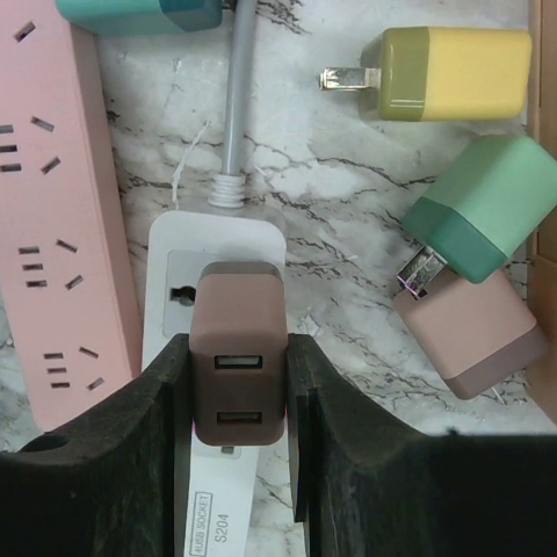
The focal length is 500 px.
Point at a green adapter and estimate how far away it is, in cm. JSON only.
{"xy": [479, 209], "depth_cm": 16.0}
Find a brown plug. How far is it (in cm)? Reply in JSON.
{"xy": [237, 341], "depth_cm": 12.9}
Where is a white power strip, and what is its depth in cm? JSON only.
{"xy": [196, 238], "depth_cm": 17.5}
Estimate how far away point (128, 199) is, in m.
0.20
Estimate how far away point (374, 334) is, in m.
0.22
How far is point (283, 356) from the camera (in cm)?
13.1
